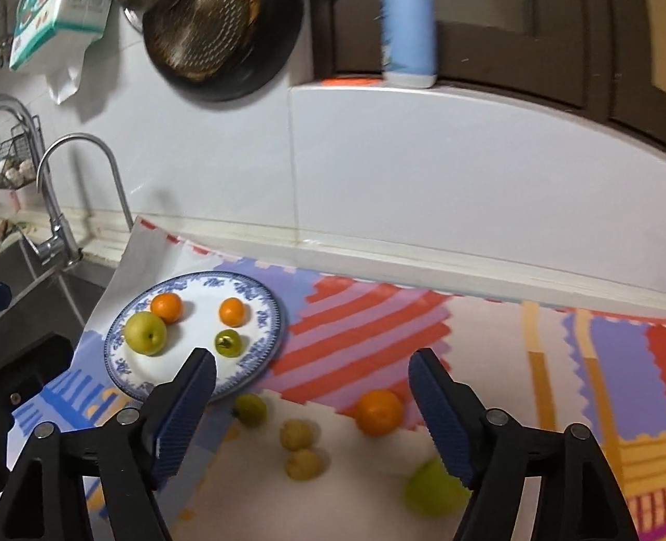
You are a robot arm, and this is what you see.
Operator: Nearer to camera: point (526, 156), or point (295, 536)?
Robot: Point (295, 536)
Operator: How far away does point (512, 172) sit from the point where this was shot? No need to be exact.
Robot: About 0.30 metres
Operator: Tell me if point (430, 491) is beyond 0.4 metres from the camera.
Robot: No
Operator: between point (416, 24) and point (463, 248) which is further from camera
Robot: Point (463, 248)
Operator: depth from camera for point (370, 533)
No need to be exact.
Robot: About 0.18 metres
